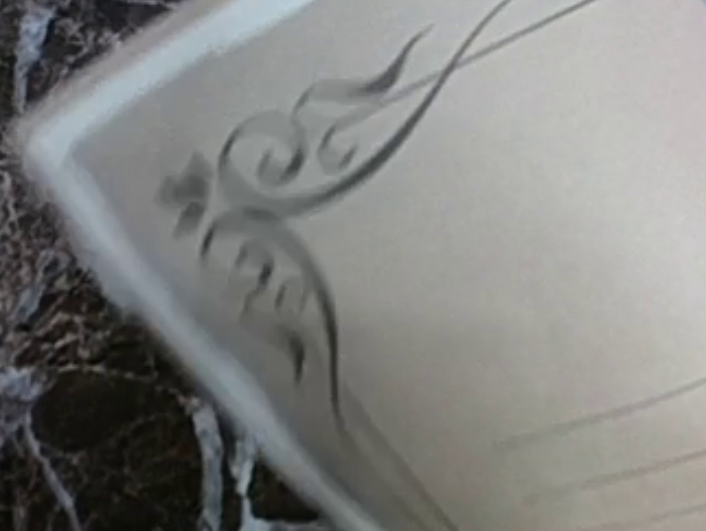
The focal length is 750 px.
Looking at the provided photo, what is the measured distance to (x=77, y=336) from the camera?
0.356ft

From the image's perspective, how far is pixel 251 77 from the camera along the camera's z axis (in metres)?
0.088

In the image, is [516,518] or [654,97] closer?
[654,97]

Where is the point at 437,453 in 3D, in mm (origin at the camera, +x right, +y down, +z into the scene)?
(12, 27, 107)

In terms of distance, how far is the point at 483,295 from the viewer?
91mm

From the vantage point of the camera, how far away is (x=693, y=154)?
0.271 ft

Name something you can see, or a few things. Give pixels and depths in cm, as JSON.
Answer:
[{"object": "letter", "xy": [573, 317], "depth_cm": 9.0}]

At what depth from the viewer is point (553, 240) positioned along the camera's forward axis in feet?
0.284

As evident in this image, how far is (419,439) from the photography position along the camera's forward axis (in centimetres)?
10.6

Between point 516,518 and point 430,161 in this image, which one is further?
point 516,518

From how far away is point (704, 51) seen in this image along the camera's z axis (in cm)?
8.2

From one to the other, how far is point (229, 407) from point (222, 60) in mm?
57

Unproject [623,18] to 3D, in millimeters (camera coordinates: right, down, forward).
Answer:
(30, -29, 80)

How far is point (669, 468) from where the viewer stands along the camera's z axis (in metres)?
0.098

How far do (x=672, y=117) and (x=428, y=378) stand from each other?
0.046 m

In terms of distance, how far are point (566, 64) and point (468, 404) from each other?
4.7 centimetres
